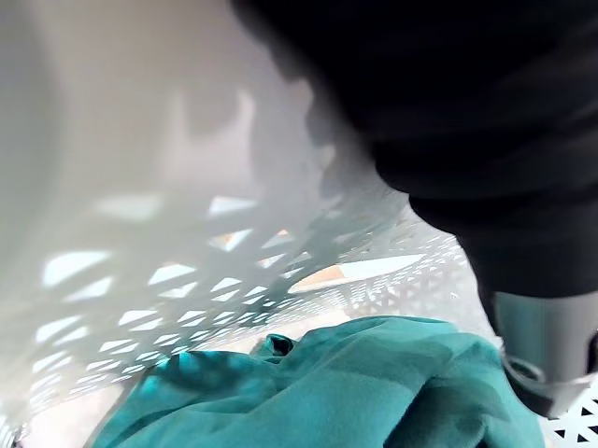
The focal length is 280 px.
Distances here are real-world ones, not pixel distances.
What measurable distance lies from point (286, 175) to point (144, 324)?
3.27 inches

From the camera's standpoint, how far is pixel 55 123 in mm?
36

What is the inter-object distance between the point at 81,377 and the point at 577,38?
0.609 ft

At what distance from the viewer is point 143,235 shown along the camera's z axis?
62 mm

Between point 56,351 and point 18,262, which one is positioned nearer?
point 18,262

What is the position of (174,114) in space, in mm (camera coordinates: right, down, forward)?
(-19, -17, 41)

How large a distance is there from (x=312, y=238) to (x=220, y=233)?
36mm

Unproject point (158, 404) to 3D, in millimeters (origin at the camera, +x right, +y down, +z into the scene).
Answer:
(-87, 100, 166)

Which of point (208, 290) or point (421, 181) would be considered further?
point (208, 290)

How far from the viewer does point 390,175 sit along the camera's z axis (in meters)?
0.066

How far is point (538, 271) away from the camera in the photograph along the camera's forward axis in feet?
0.235

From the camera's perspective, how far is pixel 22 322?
6.2 centimetres

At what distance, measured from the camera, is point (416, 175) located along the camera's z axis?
2.37 inches

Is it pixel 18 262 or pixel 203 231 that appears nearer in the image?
pixel 18 262

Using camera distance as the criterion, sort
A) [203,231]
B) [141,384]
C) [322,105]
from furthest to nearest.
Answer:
[141,384], [203,231], [322,105]

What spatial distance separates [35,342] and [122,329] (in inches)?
1.08

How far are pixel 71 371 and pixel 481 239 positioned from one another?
15.0cm

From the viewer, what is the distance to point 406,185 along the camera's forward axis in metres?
0.065

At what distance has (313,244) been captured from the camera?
108mm

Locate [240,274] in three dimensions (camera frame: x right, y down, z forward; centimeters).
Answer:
(-2.5, 1.6, 10.7)

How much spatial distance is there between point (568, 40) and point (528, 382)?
0.117 metres

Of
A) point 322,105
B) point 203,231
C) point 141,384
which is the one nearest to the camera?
point 322,105

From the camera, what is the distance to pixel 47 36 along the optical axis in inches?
1.12
